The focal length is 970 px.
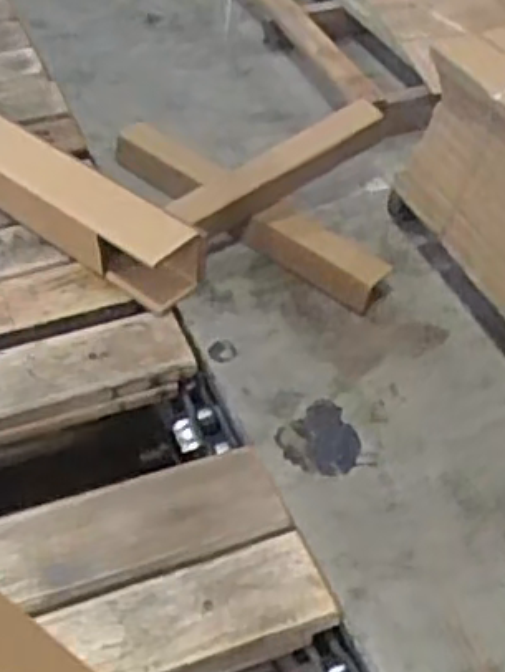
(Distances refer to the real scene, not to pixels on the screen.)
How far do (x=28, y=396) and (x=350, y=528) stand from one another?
72.1 centimetres

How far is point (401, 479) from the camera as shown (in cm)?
160.2

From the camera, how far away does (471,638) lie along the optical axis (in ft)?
4.644

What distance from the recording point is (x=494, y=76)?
1.701 meters

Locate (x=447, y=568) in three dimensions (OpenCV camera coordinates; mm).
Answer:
(292, 350, 1488)

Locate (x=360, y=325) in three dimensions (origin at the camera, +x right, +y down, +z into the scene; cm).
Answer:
(20.0, -2.0, 184.5)

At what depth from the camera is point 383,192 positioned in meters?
2.070

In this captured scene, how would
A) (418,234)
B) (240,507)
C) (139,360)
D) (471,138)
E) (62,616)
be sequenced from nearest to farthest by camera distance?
1. (62,616)
2. (240,507)
3. (139,360)
4. (471,138)
5. (418,234)

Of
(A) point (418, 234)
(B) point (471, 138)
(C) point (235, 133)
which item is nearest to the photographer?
(B) point (471, 138)

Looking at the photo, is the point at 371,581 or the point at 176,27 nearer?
the point at 371,581

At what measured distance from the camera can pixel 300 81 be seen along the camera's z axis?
244.5cm

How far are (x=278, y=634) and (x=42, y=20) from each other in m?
2.159

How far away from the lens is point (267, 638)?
2.622ft

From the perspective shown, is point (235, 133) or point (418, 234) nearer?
point (418, 234)

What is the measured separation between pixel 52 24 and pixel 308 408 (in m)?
1.424

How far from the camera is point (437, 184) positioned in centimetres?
177.2

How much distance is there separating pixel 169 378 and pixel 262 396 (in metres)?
0.703

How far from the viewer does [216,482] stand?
903mm

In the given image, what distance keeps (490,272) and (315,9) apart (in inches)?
44.14

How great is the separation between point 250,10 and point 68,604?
2.056m

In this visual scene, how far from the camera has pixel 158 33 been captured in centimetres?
252.2

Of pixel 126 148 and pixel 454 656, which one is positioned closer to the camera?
pixel 454 656

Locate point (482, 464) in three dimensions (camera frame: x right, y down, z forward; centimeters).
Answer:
(37.6, 21.1, 163.0)
